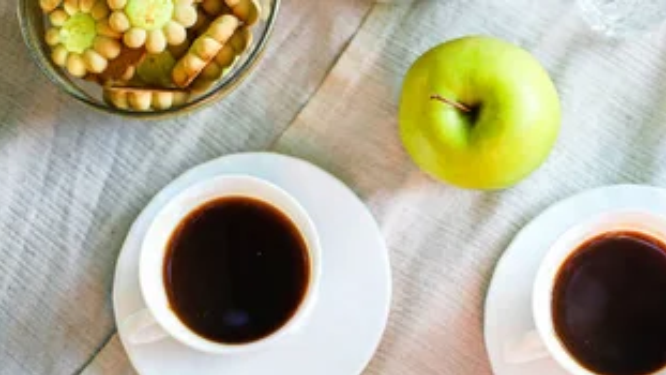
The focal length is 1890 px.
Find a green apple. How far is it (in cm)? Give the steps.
Location: (478, 112)
Endpoints: (401, 99), (557, 127)
Span in pixels = √((557 − 401)² + (127 − 99)²) = 158 px
Actual span ≈ 7.5 cm
Distance from the camera = focal length × actual span ÷ span in pixels = 1890 × 7.5 ÷ 158 = 89.7 cm
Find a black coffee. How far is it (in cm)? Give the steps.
Location: (236, 271)
Endpoints: (195, 333), (277, 211)
Span in pixels = √((277 − 195)² + (333 − 211)²) = 147 px
Actual span ≈ 7.1 cm
Distance from the camera = focal length × actual span ÷ span in pixels = 1890 × 7.1 ÷ 147 = 91.3 cm
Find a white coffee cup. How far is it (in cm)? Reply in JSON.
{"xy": [551, 273], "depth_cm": 90.8}
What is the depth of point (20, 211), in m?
0.937
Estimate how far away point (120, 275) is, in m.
0.917
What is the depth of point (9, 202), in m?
0.938
